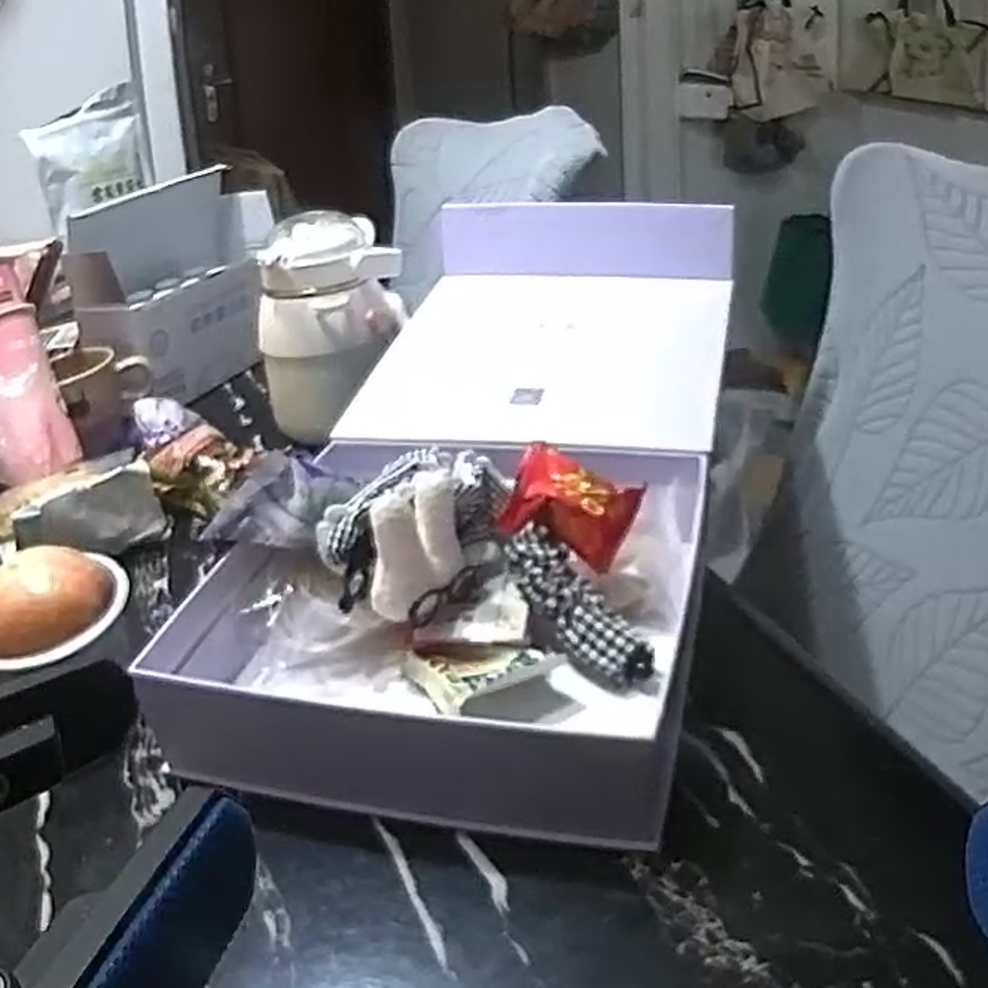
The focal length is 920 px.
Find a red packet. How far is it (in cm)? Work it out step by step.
Location: (592, 512)
Edges: (514, 484), (626, 532)
Span in pixels = √((626 - 514)² + (532 - 484)²) = 122 px
Physical span ≈ 6.2 cm
Depth = focal length · physical span / span in pixels = 920 · 6.2 / 122 = 46.8 cm
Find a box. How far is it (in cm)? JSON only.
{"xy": [567, 323], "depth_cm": 60.7}
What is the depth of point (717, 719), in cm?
39.7
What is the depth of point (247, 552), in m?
0.44
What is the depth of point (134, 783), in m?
0.36
